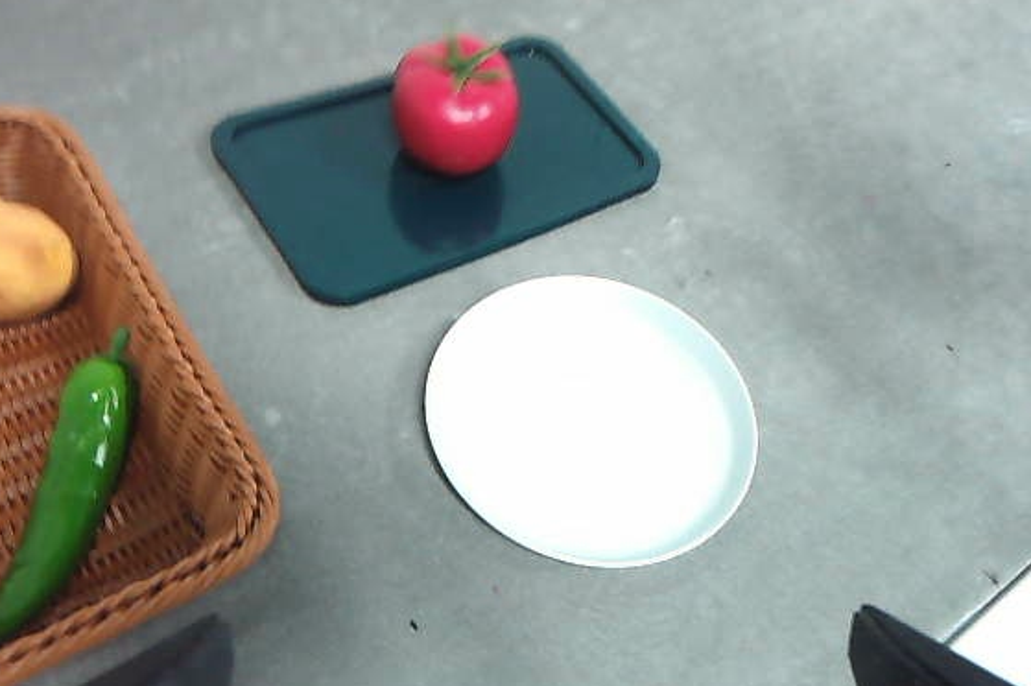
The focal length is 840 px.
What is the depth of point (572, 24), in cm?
66.1
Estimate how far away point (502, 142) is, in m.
0.532
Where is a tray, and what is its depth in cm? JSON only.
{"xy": [329, 183], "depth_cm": 52.7}
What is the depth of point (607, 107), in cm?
60.6
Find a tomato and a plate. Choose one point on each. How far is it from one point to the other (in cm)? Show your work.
Tomato: pixel (456, 102), depth ≈ 49.8 cm
Plate: pixel (592, 419), depth ≈ 47.5 cm
Gap across the image ≈ 20.5 cm
Depth gap = 49.8 - 47.5 = 2.3 cm
Total distance = √(gap across the image² + depth gap²) = √(20.5² + 2.3²) = 20.6 cm
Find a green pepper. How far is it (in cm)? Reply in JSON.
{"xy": [61, 495], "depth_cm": 36.6}
